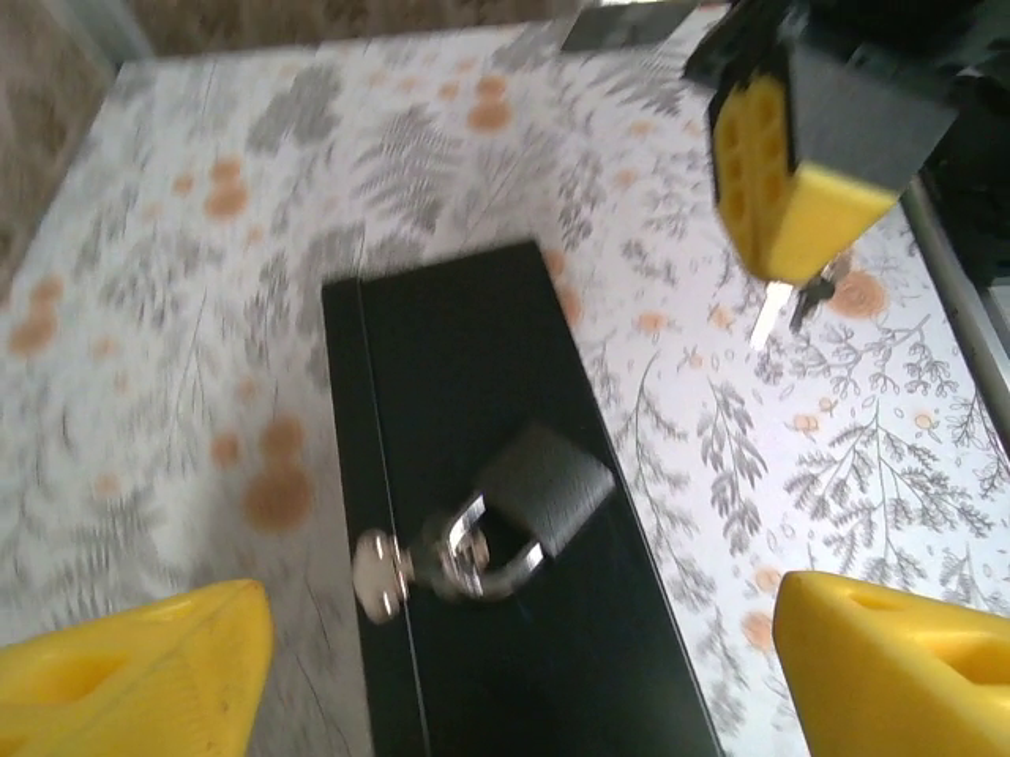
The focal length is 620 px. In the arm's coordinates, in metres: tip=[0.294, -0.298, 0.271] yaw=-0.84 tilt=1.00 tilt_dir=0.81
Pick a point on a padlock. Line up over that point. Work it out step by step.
Padlock: at (537, 497)
Where the gripper would land: (558, 662)
Gap right in the picture ≈ -0.003 m
Gap up in the picture ≈ 0.040 m
Picture right, in the arm's axes = (cos(yaw), sin(yaw)) = (cos(-0.84), sin(-0.84)) = (0.667, -0.745)
Picture up, in the arm's axes = (-sin(yaw), cos(yaw)) = (0.745, 0.667)
Move = gap right × picture right + gap up × picture up = -0.003 × (0.667, -0.745) + 0.040 × (0.745, 0.667) = (0.028, 0.029) m
New position = tip + move = (0.294, -0.298) + (0.028, 0.029) = (0.322, -0.269) m
Distance to move = √(0.028² + 0.029²) = 0.040 m
Lined up before the move (within 0.02 m)? 0.040 ≥ 0.02, so no
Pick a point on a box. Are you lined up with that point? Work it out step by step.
Box: at (458, 365)
Where the gripper would land: (558, 662)
Gap right in the picture ≈ -0.029 m
Gap up in the picture ≈ 0.093 m
Picture right, in the arm's axes = (cos(yaw), sin(yaw)) = (cos(-0.84), sin(-0.84)) = (0.667, -0.745)
Picture up, in the arm's axes = (-sin(yaw), cos(yaw)) = (0.745, 0.667)
Move = gap right × picture right + gap up × picture up = -0.029 × (0.667, -0.745) + 0.093 × (0.745, 0.667) = (0.050, 0.084) m
New position = tip + move = (0.294, -0.298) + (0.050, 0.084) = (0.344, -0.214) m
Distance to move = √(0.050² + 0.084²) = 0.098 m
Lined up (within 0.02 m)? 0.098 ≥ 0.02, so no
